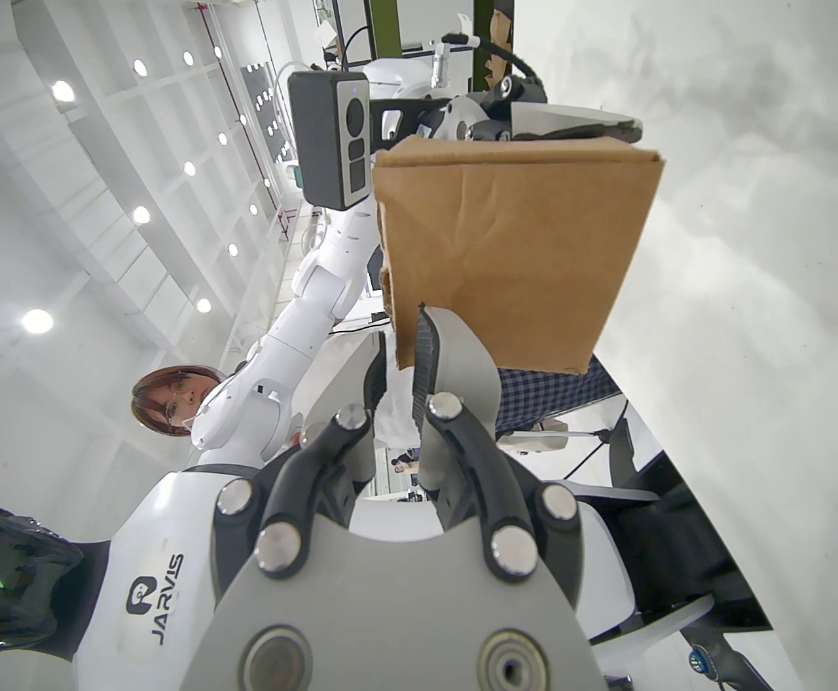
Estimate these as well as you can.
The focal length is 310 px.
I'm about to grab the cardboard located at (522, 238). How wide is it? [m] 0.089
